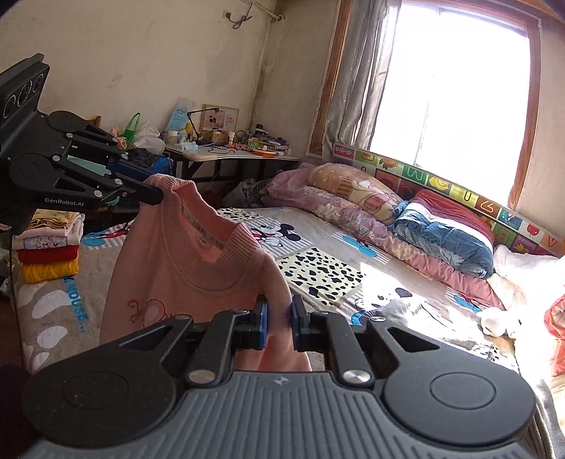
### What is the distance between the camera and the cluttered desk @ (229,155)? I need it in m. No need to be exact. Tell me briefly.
Depth: 1.6 metres.

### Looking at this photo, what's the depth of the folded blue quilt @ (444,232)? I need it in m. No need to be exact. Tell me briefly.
Roughly 1.1 metres.

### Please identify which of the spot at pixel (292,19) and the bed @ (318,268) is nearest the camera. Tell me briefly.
The bed @ (318,268), by the look of it.

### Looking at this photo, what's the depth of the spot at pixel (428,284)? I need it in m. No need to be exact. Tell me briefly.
Roughly 1.0 metres.

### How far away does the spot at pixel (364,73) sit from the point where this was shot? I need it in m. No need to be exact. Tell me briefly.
The spot at pixel (364,73) sits about 1.4 metres away.

